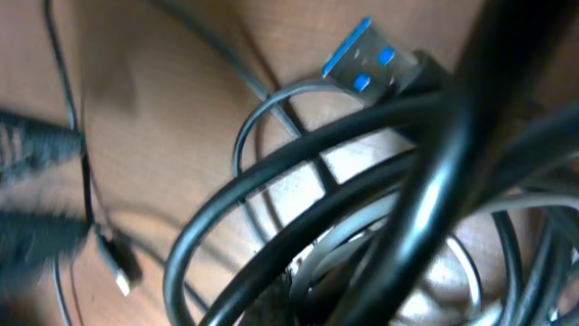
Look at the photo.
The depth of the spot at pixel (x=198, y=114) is 18.2 centimetres.
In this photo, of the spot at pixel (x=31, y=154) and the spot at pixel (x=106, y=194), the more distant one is the spot at pixel (x=106, y=194).
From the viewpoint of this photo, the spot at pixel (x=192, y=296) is 21.1 centimetres away.
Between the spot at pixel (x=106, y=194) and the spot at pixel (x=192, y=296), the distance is 9.7 centimetres.
